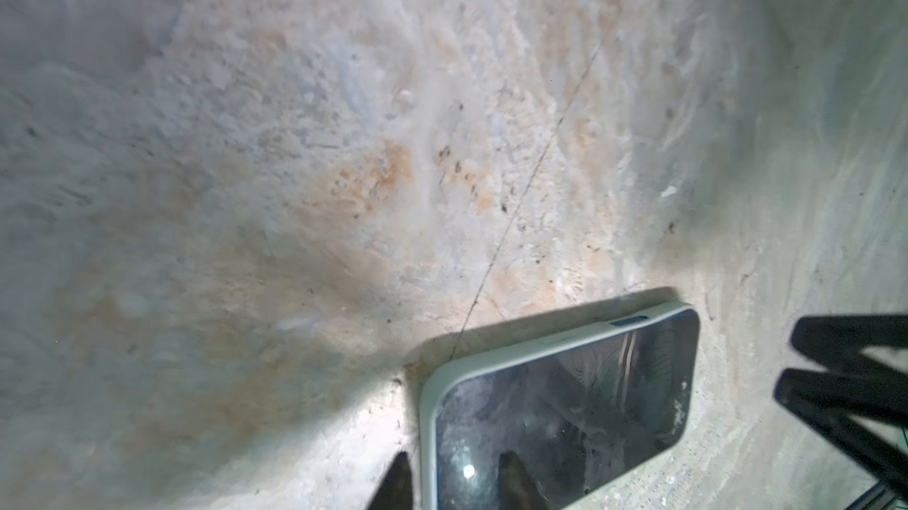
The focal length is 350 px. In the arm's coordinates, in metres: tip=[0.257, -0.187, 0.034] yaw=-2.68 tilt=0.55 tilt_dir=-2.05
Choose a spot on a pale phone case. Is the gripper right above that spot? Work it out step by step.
Pale phone case: at (427, 433)
Going straight down, the gripper lands at: (414, 419)
Error right in the picture ≈ 0.004 m
Error up in the picture ≈ -0.004 m
Picture right, in the arm's axes = (cos(yaw), sin(yaw)) = (cos(-2.68), sin(-2.68)) = (-0.895, -0.445)
Picture up, in the arm's axes = (-sin(yaw), cos(yaw)) = (0.445, -0.895)
Move = error right * picture right + error up * picture up = 0.004 * (-0.895, -0.445) + (-0.004) * (0.445, -0.895) = (-0.005, 0.002) m
Goal = tip + move = (0.257, -0.187) + (-0.005, 0.002) = (0.252, -0.185) m
Length of the move = sqrt((-0.005)^2 + 0.002^2) = 0.005 m
Lined up (within 0.02 m)? 0.005 < 0.02, so yes
